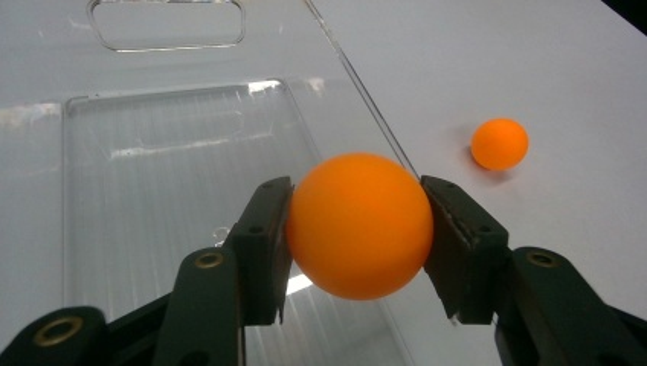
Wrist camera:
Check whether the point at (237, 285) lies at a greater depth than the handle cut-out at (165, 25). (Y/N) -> N
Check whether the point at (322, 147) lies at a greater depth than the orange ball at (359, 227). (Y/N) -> Y
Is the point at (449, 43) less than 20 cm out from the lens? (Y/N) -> N
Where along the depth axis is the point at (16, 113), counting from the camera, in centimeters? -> approx. 20.4 cm
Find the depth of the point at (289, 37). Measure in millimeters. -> approx. 304 mm
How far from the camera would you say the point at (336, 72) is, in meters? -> approx. 0.292 m
